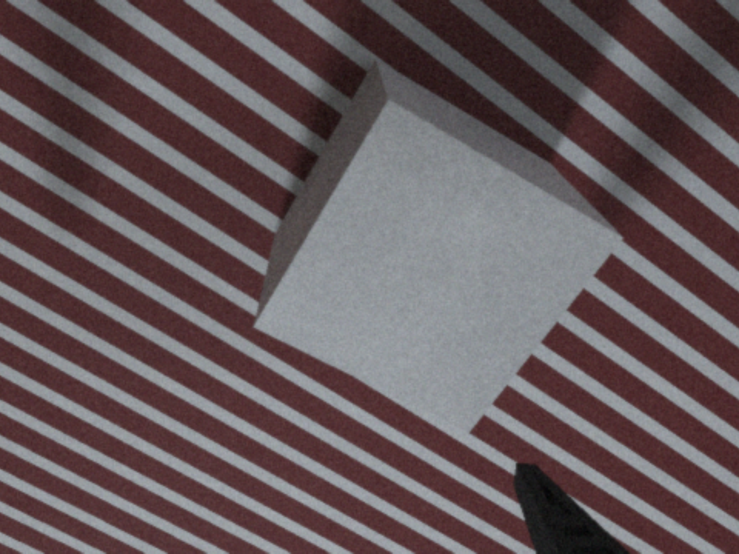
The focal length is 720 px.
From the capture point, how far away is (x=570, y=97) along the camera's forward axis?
4.96 inches

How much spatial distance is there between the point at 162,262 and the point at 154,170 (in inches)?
0.72

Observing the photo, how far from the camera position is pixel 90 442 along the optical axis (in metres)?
0.15

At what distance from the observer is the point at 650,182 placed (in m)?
0.13

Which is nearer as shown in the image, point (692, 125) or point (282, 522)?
point (692, 125)

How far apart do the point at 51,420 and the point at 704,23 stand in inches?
5.74

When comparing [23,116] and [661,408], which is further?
[661,408]

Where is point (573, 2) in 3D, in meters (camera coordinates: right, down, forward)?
(0.033, -0.045, 0.120)

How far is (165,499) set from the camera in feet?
0.52

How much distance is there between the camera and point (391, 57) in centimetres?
12.2

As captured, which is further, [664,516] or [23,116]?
[664,516]

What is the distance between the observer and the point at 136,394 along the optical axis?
0.15 metres

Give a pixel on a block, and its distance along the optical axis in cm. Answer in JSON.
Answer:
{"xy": [428, 251], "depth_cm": 9.7}

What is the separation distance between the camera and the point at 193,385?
148 millimetres

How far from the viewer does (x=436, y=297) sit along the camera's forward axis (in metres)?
0.10

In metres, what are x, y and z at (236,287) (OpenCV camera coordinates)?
(-0.026, 0.002, 0.139)

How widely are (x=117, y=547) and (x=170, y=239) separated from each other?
0.08m

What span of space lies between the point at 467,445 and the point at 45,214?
98 mm
